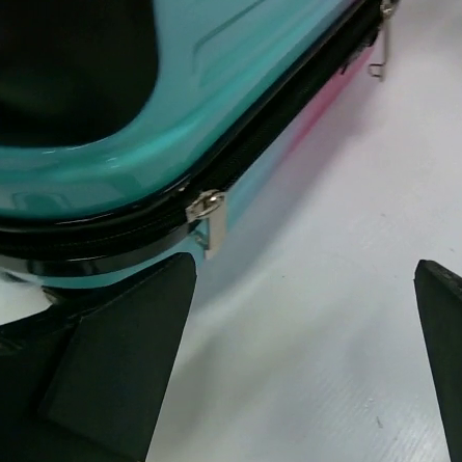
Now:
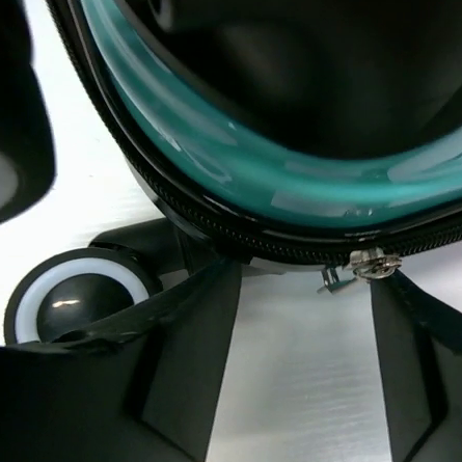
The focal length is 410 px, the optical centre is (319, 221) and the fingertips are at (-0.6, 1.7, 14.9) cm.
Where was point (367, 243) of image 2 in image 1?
[190, 190]
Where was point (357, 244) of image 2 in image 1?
[183, 195]
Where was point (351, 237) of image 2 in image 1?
[171, 190]
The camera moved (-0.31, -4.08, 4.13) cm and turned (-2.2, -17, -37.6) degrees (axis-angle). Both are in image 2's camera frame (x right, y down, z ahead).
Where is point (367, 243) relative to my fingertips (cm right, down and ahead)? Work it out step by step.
Same point in image 1: (190, 190)
Lens distortion: small
Corrected for the turn = (190, 190) rotated by (2.2, 17, 37.6) degrees = (356, 144)
Shift in y = 144 - 243 = -99 px
Pixels from centre = 144 - 221 = -77 px
Depth = (focal length · move down - pixels from centre · move ahead) / shift = (410 · (-4.08) - (-77) · 4.13) / (-99) = (-1672.8 - (-318.01)) / (-99) = -1354.79 / (-99) = 13.7 cm
Right of the camera = (x - centre x) · depth / focal length = (367 - 319) · 13.7 / 410 = 1.6 cm
Down from the camera = (y - centre y) · depth / focal length = (243 - 221) · 13.7 / 410 = 0.7 cm
From the fingertips = (right, down, depth) - fingertips = (1.6, 0.7, 13.7) - (-0.6, 1.7, 14.9) = (2.2, -1.0, -1.2) cm
Between the fingers? maybe
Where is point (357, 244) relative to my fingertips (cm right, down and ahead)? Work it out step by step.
Same point in image 1: (183, 195)
Lens distortion: small
Corrected for the turn = (183, 195) rotated by (2.2, 17, 37.6) degrees = (348, 144)
Shift in y = 144 - 244 = -100 px
Pixels from centre = 144 - 221 = -77 px
Depth = (focal length · move down - pixels from centre · move ahead) / shift = (410 · (-4.08) - (-77) · 4.13) / (-100) = (-1672.8 - (-318.01)) / (-100) = -1354.79 / (-100) = 13.5 cm
Right of the camera = (x - centre x) · depth / focal length = (357 - 319) · 13.5 / 410 = 1.3 cm
Down from the camera = (y - centre y) · depth / focal length = (244 - 221) · 13.5 / 410 = 0.8 cm
From the fingertips = (right, down, depth) - fingertips = (1.3, 0.8, 13.5) - (-0.6, 1.7, 14.9) = (1.9, -0.9, -1.4) cm
Between the fingers? maybe
